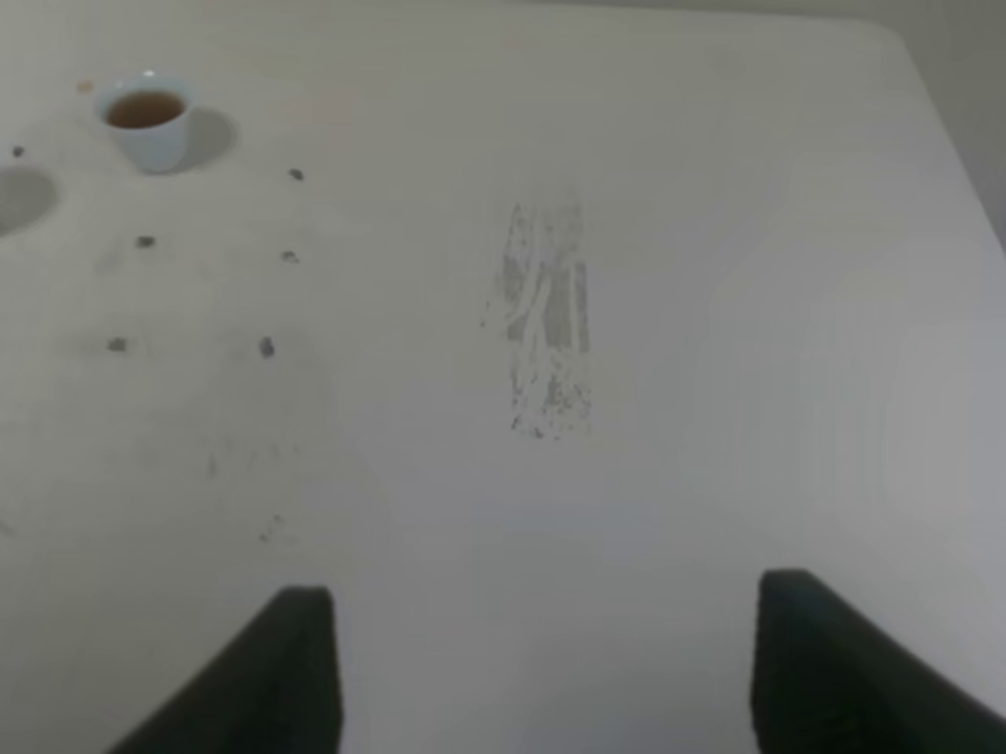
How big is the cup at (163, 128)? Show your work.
Actual size ≈ 5.2 cm
Edges: (127, 79), (183, 156)
Size in pixels = √((183 - 127)² + (156 - 79)²) = 95 px
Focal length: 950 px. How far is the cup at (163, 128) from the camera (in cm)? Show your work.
Distance from the camera = focal length · actual size / size in pixels = 950 · 5.2 / 95 = 52.0 cm
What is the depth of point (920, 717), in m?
0.082
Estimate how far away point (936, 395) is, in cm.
48.2
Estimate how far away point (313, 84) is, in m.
0.621
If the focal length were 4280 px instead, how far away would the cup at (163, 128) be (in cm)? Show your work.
Distance from the camera = focal length · actual size / size in pixels = 4280 · 5.2 / 95 = 234.3 cm
